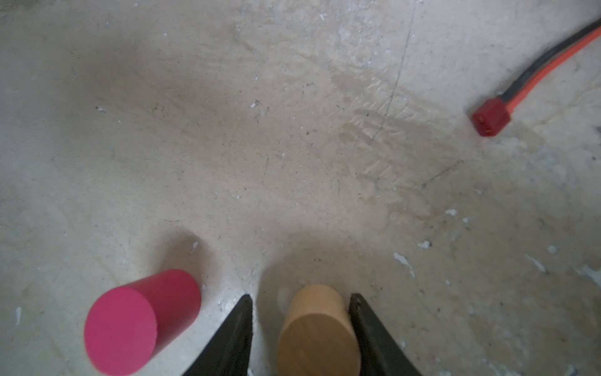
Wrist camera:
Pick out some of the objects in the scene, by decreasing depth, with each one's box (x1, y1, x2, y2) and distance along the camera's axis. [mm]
1. red cable connector: [472, 97, 511, 137], 99 mm
2. pink cylinder: [84, 269, 201, 376], 78 mm

